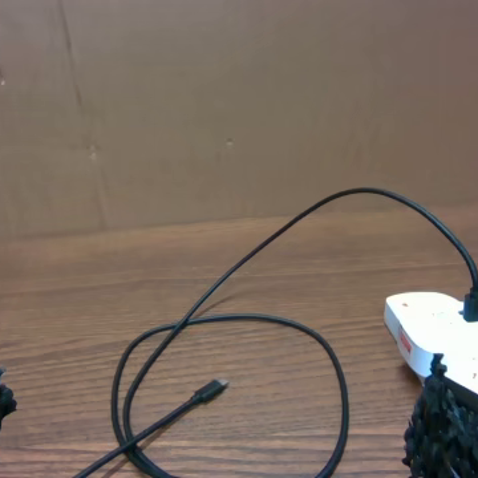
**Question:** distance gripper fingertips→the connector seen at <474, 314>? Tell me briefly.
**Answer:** Distance is 0.268 metres.

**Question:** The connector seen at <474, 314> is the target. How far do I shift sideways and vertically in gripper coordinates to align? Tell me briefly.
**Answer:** You'd move 0.179 metres to the right and 0.098 metres down.

